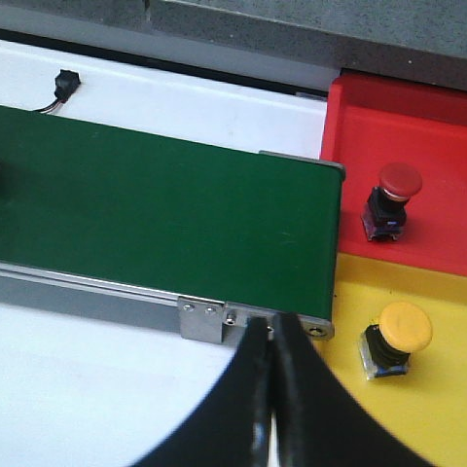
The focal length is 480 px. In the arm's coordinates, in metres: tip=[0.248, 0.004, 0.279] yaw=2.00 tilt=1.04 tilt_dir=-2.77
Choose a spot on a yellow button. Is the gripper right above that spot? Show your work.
Yellow button: pixel (405, 325)
Where the gripper would land: below the picture
Error right in the picture ~ 0.106 m
Error up in the picture ~ 0.107 m
Picture right, in the arm's axes = (cos(yaw), sin(yaw)) = (cos(2.00), sin(2.00)) = (-0.416, 0.909)
Picture up, in the arm's axes = (-sin(yaw), cos(yaw)) = (-0.909, -0.416)
Move = error right * picture right + error up * picture up = 0.106 * (-0.416, 0.909) + 0.107 * (-0.909, -0.416) = (-0.141, 0.052) m
New position = tip + move = (0.248, 0.004) + (-0.141, 0.052) = (0.107, 0.056) m
Length of the move = sqrt((-0.141)**2 + 0.052**2) = 0.150 m
Lined up (within 0.02 m)? 0.150 >= 0.02, so no
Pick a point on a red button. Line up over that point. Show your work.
Red button: pixel (401, 179)
Where the gripper would land: below the picture
Error right in the picture ~ 0.124 m
Error up in the picture ~ 0.237 m
Picture right, in the arm's axes = (cos(yaw), sin(yaw)) = (cos(2.00), sin(2.00)) = (-0.416, 0.909)
Picture up, in the arm's axes = (-sin(yaw), cos(yaw)) = (-0.909, -0.416)
Move = error right * picture right + error up * picture up = 0.124 * (-0.416, 0.909) + 0.237 * (-0.909, -0.416) = (-0.267, 0.014) m
New position = tip + move = (0.248, 0.004) + (-0.267, 0.014) = (-0.019, 0.018) m
Length of the move = sqrt((-0.267)**2 + 0.014**2) = 0.267 m
Lined up to begin with (within 0.02 m)? 0.267 >= 0.02, so no
